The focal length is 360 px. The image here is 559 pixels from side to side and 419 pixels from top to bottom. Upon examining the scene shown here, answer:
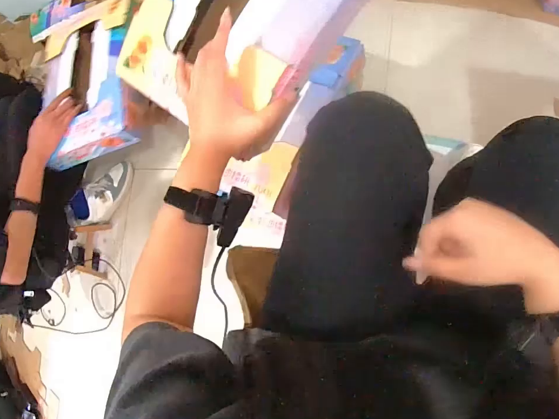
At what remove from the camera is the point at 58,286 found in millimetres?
1186

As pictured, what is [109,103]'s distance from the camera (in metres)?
0.691

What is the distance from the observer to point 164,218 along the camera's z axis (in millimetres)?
374

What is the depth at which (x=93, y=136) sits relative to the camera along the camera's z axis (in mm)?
698

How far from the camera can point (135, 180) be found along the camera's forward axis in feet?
3.792

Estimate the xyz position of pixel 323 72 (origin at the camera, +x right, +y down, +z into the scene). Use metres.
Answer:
(0.079, -0.274, 0.677)

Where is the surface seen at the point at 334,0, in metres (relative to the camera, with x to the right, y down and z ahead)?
(0.048, -0.223, 0.334)

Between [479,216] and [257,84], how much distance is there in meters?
0.264

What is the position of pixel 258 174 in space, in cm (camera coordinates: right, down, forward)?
(-4.1, -6.6, 68.9)

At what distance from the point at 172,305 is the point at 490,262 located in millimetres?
321

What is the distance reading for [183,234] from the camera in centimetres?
37.6

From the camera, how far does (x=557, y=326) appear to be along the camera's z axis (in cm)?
23.6

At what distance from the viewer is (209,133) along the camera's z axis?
385mm

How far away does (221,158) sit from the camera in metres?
0.395
